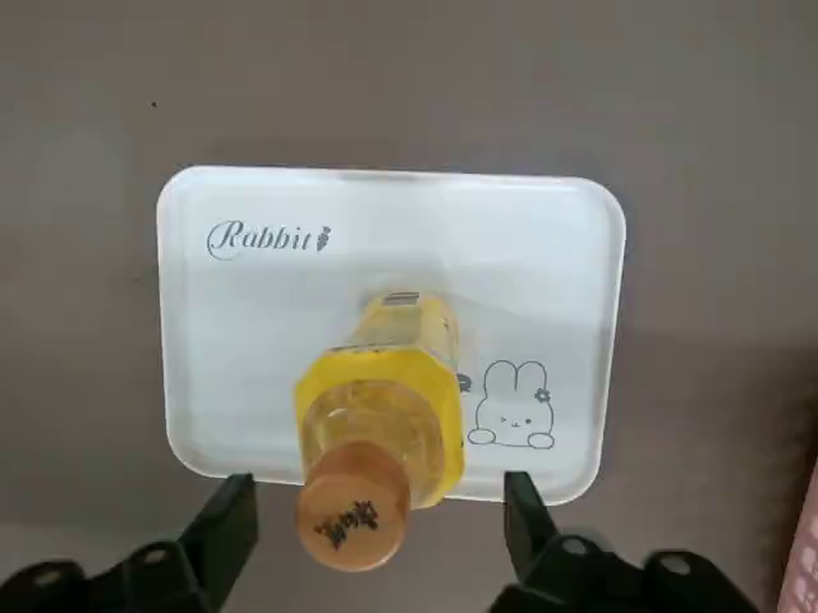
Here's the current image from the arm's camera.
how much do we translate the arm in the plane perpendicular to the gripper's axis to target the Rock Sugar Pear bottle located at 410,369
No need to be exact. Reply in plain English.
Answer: Shift 0.01 metres right and 0.03 metres up.
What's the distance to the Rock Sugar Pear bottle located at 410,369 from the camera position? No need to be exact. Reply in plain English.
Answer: 0.17 metres from the camera.
